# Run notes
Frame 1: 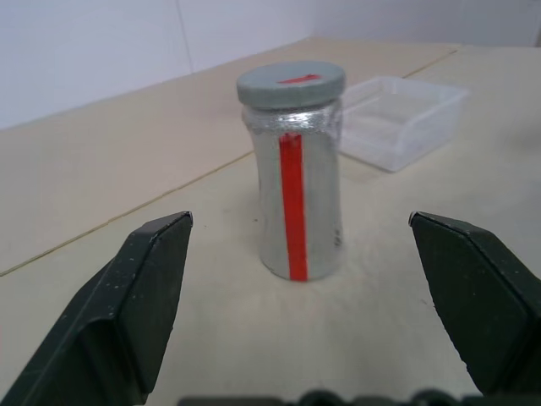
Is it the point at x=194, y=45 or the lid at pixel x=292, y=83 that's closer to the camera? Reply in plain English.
Weighing the point at x=194, y=45 against the lid at pixel x=292, y=83 for camera distance, the nearer is the lid at pixel x=292, y=83.
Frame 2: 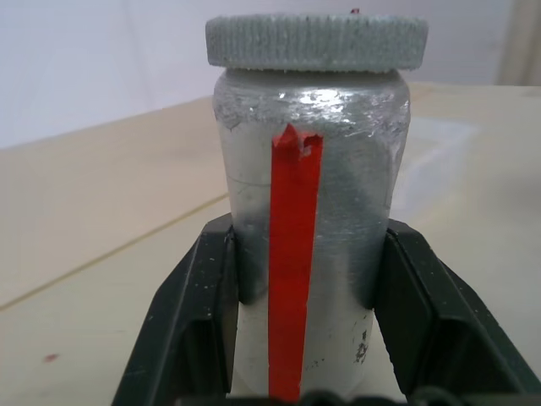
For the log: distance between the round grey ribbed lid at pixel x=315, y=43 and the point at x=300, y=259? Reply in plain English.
Measured point to point, the round grey ribbed lid at pixel x=315, y=43 and the point at x=300, y=259 are 4.2 cm apart.
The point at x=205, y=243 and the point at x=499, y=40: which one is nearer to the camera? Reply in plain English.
Between the point at x=205, y=243 and the point at x=499, y=40, the one more in the foreground is the point at x=205, y=243.
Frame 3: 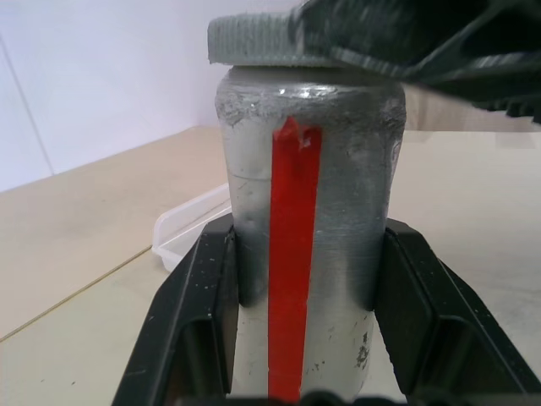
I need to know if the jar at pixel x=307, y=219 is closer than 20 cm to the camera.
yes
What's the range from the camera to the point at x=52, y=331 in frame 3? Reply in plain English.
Measured from the camera, the point at x=52, y=331 in frame 3 is 22.1 cm away.
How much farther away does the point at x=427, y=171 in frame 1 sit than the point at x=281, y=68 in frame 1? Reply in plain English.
The depth of the point at x=427, y=171 in frame 1 exceeds that of the point at x=281, y=68 in frame 1 by 10.6 cm.
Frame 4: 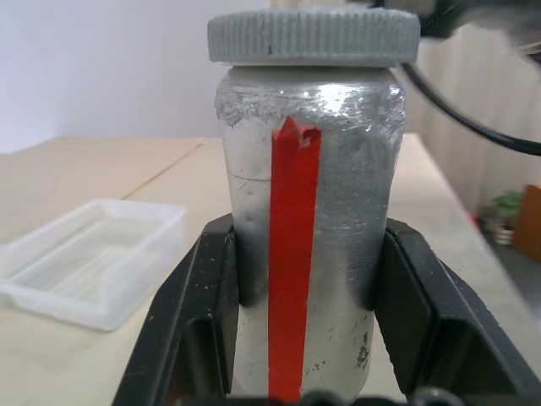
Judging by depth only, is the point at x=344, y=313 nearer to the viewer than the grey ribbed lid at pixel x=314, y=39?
no
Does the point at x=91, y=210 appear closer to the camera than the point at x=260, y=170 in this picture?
no
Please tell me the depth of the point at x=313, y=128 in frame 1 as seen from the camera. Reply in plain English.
The point at x=313, y=128 in frame 1 sits 14.8 cm from the camera.
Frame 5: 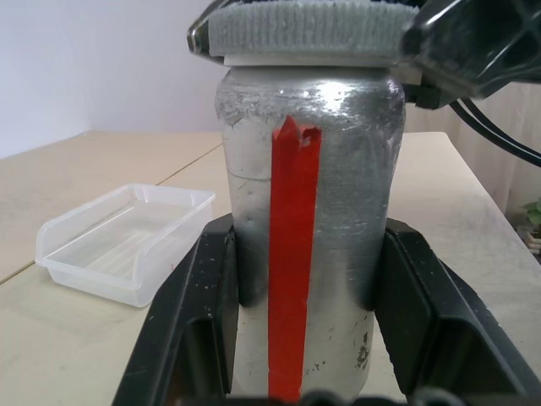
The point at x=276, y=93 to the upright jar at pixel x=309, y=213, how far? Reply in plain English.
The point at x=276, y=93 and the upright jar at pixel x=309, y=213 are 2.4 cm apart.
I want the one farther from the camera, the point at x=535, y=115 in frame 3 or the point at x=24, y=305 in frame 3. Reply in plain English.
Of the pair the point at x=535, y=115 in frame 3 and the point at x=24, y=305 in frame 3, the one farther out is the point at x=24, y=305 in frame 3.
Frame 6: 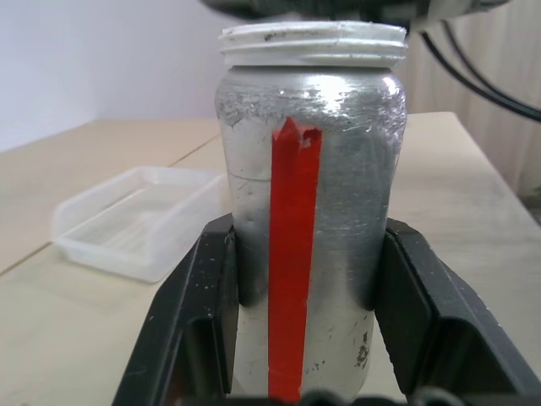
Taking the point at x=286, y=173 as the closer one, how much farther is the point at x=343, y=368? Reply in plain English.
The depth gap between the point at x=286, y=173 and the farther point at x=343, y=368 is 2.4 cm.
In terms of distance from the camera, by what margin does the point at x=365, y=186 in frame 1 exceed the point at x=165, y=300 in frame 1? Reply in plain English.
Compared with the point at x=165, y=300 in frame 1, the point at x=365, y=186 in frame 1 is farther from the lens by 18.3 cm.
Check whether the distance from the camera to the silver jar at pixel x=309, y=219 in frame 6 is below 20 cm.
yes
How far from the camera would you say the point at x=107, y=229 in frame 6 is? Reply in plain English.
The depth of the point at x=107, y=229 in frame 6 is 29.1 cm.
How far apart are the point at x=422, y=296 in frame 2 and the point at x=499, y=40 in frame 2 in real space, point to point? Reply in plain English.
A string stretched from the point at x=422, y=296 in frame 2 to the point at x=499, y=40 in frame 2 would measure 108.1 cm.
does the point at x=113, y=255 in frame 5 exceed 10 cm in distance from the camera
yes
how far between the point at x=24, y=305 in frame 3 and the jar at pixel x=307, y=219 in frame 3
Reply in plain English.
The jar at pixel x=307, y=219 in frame 3 lies at a distance from the point at x=24, y=305 in frame 3 of about 27.7 cm.
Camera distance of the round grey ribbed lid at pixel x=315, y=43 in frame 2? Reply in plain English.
From the lens, the round grey ribbed lid at pixel x=315, y=43 in frame 2 is about 5.8 cm away.
